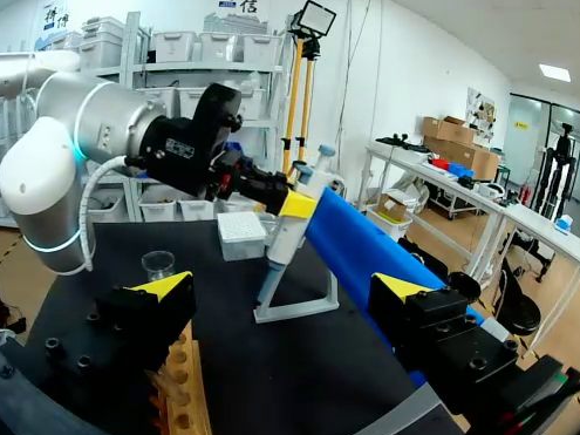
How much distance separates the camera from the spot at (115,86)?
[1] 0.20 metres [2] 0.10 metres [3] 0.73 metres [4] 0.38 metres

1

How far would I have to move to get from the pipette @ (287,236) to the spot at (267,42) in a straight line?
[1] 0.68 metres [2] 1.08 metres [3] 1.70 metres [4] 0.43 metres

3

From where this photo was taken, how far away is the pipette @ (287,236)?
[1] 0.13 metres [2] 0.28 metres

2

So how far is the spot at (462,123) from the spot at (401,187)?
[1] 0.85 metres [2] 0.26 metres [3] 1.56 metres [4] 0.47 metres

3

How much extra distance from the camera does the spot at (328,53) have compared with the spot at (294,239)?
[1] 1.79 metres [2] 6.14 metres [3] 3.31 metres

1

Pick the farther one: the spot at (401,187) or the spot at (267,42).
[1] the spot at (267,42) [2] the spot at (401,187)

2

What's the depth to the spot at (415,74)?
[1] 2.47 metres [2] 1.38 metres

1

